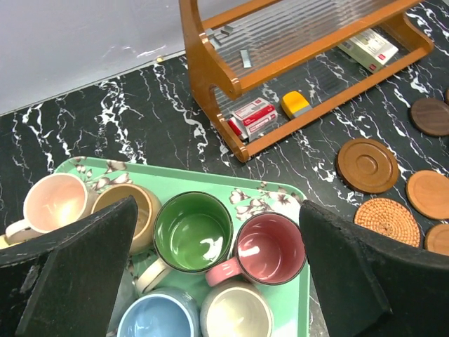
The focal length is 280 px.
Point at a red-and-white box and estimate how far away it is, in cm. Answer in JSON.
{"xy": [251, 119], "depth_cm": 49.8}
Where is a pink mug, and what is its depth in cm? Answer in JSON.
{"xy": [269, 250], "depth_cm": 38.1}
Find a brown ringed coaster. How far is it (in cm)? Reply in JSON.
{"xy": [382, 215], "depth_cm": 46.4}
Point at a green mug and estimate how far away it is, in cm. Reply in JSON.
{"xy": [192, 234], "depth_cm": 43.9}
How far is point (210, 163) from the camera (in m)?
0.51
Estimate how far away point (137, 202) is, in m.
0.42
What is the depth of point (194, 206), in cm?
41.6
